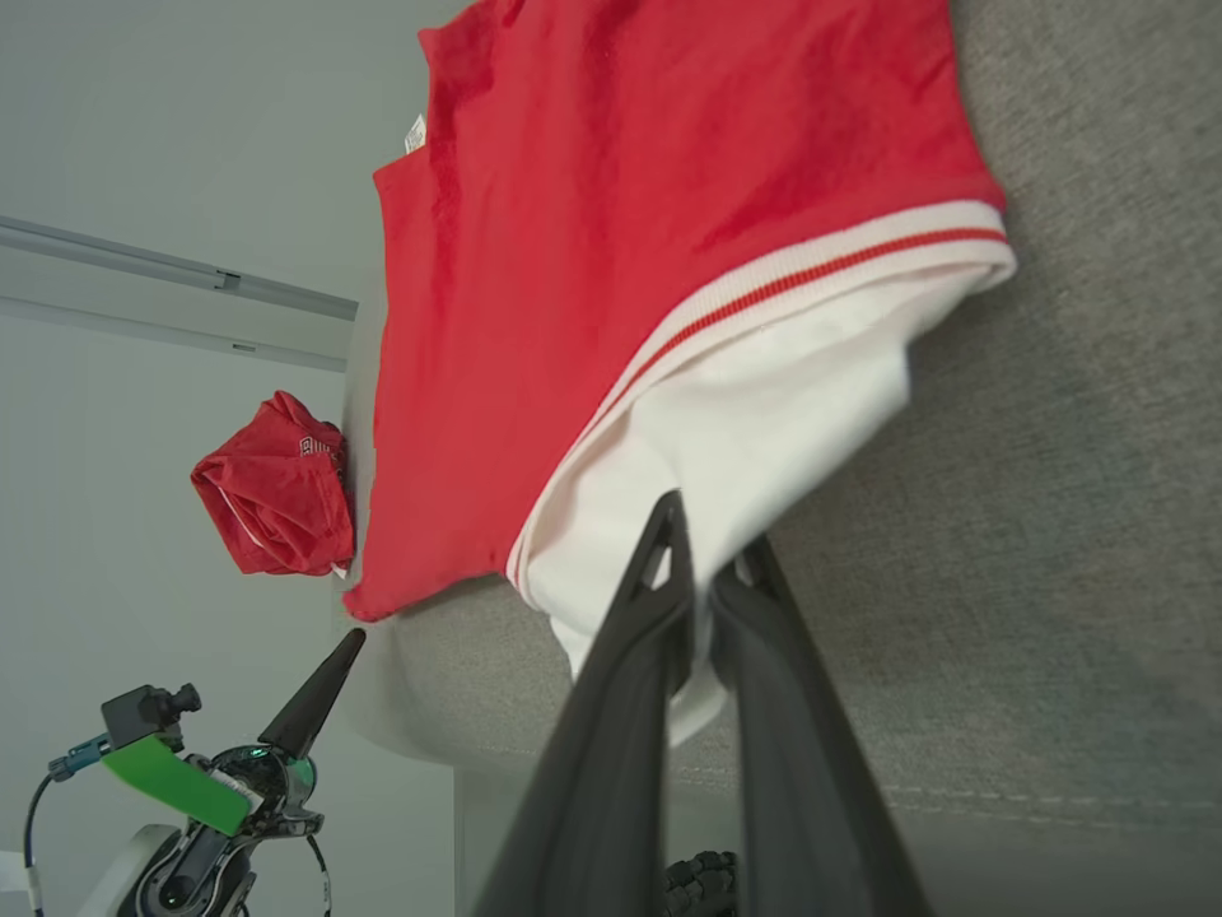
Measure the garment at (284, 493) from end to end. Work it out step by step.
Actual size ≈ 13.8 cm
Edge pixels: (248, 424), (327, 574)
Size in pixels = √((327 − 248)² + (574 − 424)²) = 170 px
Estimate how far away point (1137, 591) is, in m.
0.10
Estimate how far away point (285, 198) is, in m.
0.81
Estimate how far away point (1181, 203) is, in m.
0.09
